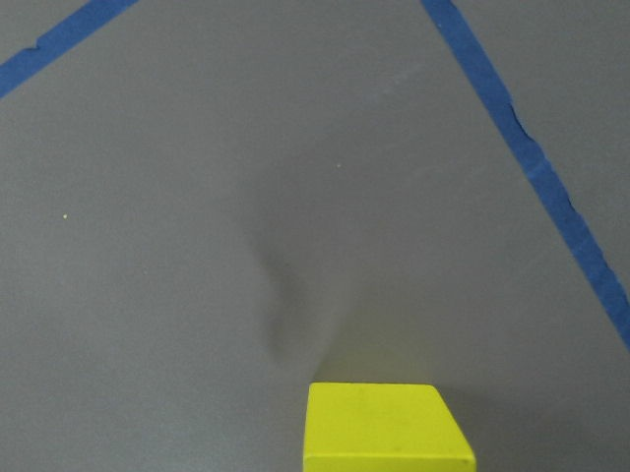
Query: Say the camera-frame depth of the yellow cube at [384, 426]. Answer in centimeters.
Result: 14.8 centimeters
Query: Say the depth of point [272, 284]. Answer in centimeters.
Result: 18.0 centimeters
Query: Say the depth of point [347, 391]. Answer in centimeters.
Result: 17.5 centimeters
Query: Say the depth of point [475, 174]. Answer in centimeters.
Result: 17.4 centimeters
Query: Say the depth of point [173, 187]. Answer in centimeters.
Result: 17.6 centimeters
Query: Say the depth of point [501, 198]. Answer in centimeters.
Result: 17.4 centimeters
